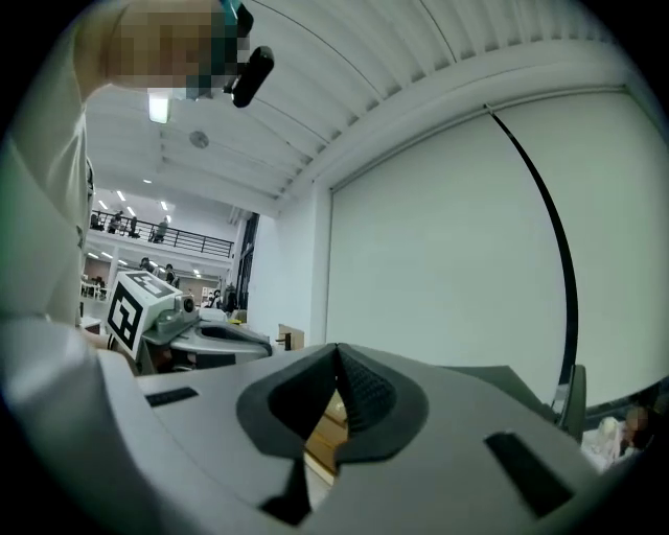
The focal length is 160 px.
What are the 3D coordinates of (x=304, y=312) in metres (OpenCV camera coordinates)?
(-0.313, 0.442, 1.462)

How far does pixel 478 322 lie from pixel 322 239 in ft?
4.772

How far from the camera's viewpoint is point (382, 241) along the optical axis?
3.982 ft

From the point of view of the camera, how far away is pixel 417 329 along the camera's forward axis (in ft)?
2.972

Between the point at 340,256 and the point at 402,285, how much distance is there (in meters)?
0.688

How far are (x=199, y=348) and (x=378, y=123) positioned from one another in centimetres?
172.9

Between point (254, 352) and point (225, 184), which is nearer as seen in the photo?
point (254, 352)

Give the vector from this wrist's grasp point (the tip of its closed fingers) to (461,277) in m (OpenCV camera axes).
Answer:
(0.725, 0.008, 0.670)

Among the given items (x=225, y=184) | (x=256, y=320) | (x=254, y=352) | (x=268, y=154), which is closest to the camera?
(x=254, y=352)

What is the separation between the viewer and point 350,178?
1599mm

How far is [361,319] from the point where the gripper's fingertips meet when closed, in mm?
1199

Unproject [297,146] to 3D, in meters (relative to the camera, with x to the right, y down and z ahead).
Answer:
(-0.470, -1.412, 1.562)

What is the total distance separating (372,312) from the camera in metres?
1.165

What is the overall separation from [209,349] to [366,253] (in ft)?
4.135

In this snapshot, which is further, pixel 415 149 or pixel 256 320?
pixel 256 320

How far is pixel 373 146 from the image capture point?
4.063 feet

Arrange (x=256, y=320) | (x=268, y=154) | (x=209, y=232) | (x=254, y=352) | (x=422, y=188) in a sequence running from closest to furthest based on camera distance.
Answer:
(x=254, y=352) → (x=422, y=188) → (x=268, y=154) → (x=256, y=320) → (x=209, y=232)

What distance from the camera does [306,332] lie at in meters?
1.385

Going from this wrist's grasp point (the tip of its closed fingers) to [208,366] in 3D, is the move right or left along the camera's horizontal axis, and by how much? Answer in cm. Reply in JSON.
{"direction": "left", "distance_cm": 12.0}

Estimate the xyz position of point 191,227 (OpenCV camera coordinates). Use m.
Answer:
(-6.154, -1.679, 5.170)

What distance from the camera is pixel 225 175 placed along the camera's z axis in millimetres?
1789

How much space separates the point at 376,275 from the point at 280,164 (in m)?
1.865

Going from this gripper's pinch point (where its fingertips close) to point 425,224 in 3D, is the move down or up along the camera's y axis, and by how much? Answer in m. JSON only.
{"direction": "up", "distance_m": 0.346}

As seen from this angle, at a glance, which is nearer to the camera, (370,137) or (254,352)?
(254,352)

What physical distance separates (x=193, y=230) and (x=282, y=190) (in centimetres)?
600.3

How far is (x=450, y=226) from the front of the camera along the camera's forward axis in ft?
2.819

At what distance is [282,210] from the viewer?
238.3cm
